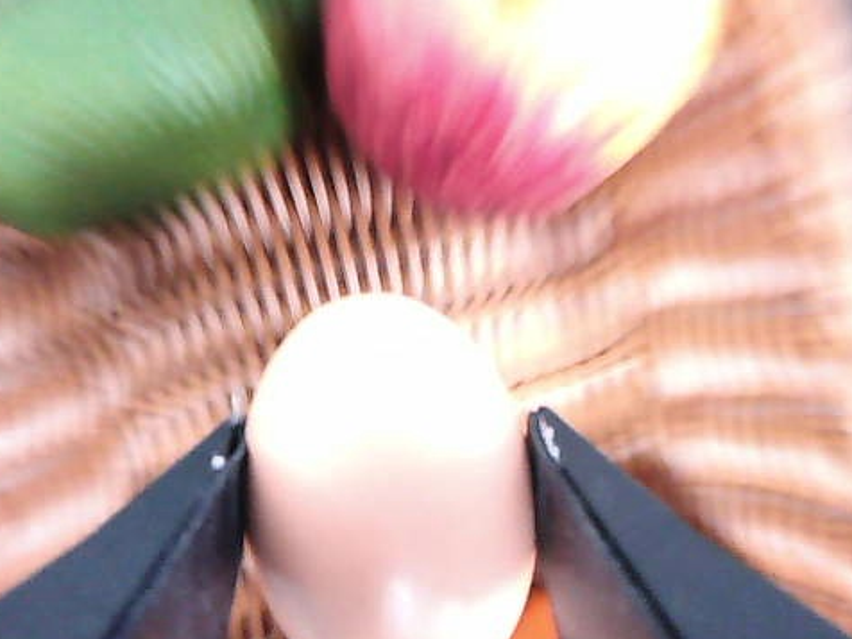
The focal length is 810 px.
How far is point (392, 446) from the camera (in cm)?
10.1
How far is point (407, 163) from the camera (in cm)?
15.7
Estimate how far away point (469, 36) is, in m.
0.139
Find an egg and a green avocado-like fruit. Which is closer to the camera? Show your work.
Egg: pixel (392, 521), depth ≈ 9.9 cm
Green avocado-like fruit: pixel (113, 81), depth ≈ 15.4 cm
Compare the depths: 9.9 < 15.4
Answer: egg
